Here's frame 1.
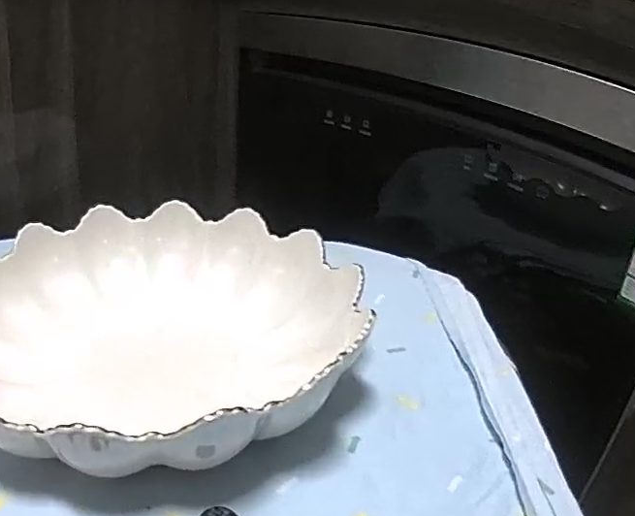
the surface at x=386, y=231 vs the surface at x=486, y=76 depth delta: 147 mm.
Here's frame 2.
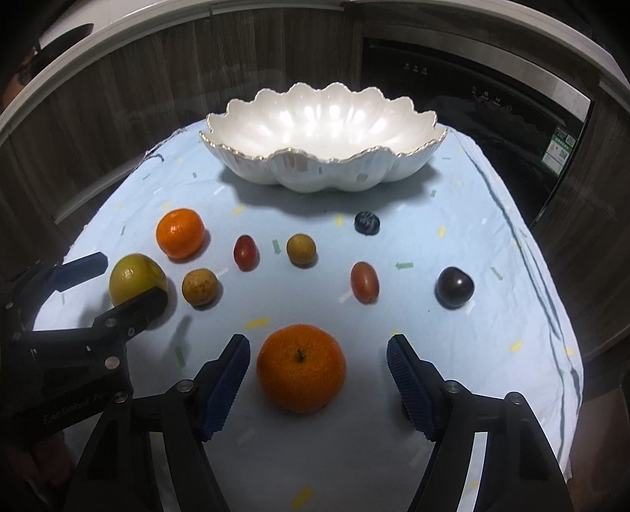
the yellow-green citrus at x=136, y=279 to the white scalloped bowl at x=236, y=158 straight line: 122 mm.
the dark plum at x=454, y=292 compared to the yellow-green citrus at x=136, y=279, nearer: The yellow-green citrus.
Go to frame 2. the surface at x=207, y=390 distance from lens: 68 mm.
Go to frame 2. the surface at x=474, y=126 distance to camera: 356 mm.
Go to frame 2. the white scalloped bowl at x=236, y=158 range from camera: 176 mm.
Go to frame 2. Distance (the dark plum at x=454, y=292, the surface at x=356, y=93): 344 mm.
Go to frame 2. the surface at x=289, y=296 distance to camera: 167 mm.
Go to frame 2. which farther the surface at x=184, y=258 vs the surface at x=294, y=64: The surface at x=294, y=64.
